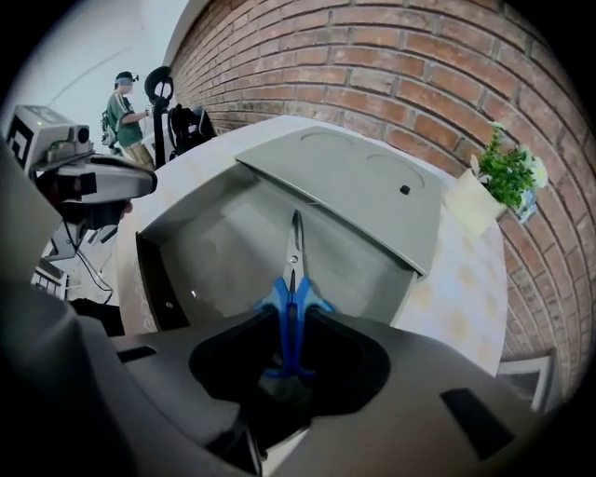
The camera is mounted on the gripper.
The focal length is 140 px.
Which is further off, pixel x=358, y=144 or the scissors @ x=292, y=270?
pixel x=358, y=144
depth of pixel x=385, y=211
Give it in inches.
4.4 inches.
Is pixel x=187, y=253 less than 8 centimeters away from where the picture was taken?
no
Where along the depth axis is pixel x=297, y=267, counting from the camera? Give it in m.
I'd estimate 0.124 meters.
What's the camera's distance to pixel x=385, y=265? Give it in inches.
Around 4.7 inches.
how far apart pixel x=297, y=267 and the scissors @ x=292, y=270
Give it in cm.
I'd say 0.5 centimeters.
